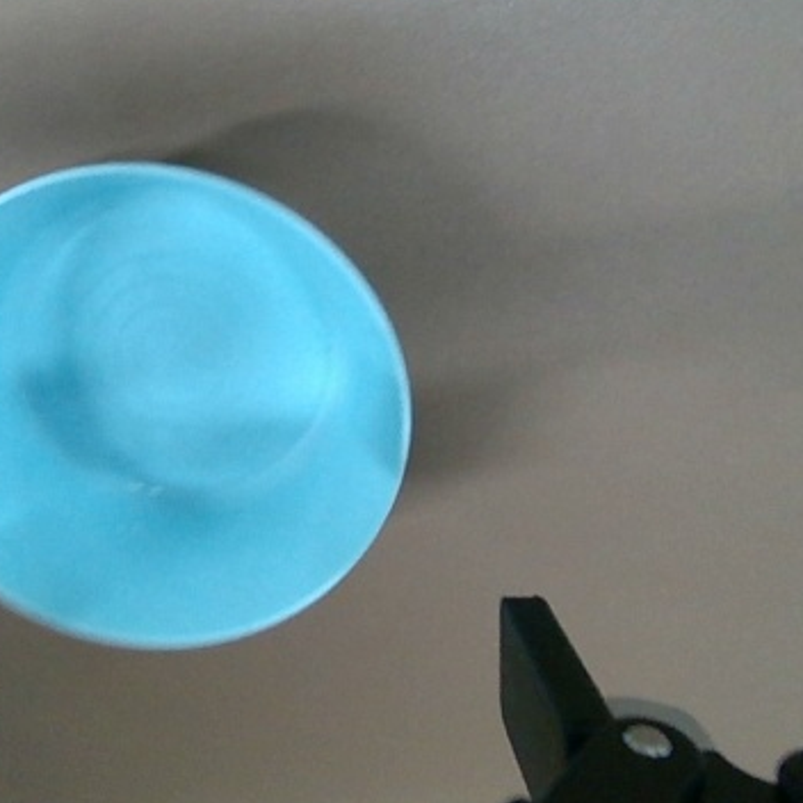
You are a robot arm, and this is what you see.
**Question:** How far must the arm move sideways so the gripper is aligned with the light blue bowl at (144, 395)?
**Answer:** Left: 3.2 cm.

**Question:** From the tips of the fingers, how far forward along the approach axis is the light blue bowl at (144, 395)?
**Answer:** Approximately 8.9 cm.

